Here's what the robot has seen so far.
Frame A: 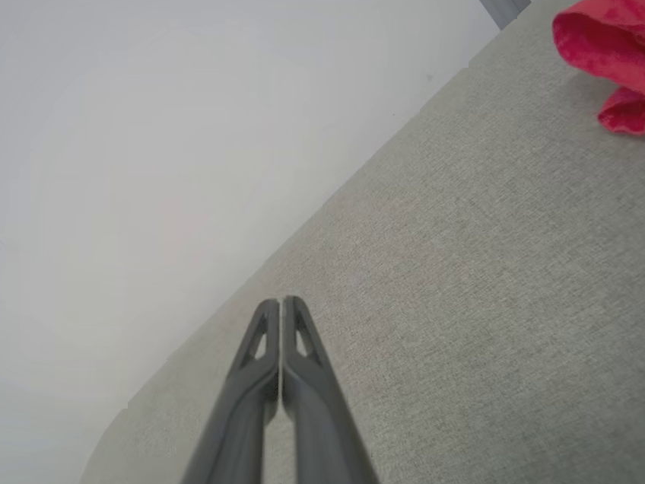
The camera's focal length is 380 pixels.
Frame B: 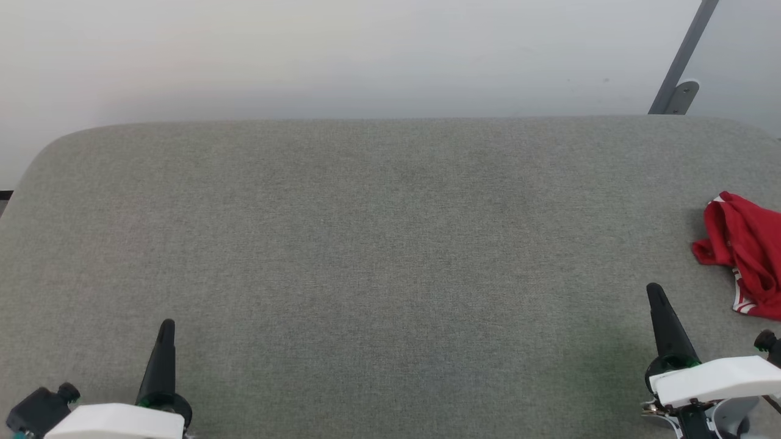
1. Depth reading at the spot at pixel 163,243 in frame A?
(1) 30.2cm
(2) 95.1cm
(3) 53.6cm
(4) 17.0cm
(3)
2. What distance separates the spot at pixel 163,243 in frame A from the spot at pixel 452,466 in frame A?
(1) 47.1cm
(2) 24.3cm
(1)
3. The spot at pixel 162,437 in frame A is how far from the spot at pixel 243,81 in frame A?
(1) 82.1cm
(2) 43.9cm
(2)
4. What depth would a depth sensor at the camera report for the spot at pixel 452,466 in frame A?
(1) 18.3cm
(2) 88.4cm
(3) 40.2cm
(1)
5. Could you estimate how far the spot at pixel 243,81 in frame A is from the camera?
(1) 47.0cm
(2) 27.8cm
(1)
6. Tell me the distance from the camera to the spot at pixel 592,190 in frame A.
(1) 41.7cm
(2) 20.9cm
(2)
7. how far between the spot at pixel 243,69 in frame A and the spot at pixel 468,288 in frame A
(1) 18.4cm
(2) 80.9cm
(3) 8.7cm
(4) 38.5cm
(4)
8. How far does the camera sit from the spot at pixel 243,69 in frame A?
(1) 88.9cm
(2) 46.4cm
(2)
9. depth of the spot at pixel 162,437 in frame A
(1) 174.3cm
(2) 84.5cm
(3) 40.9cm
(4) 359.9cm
(3)
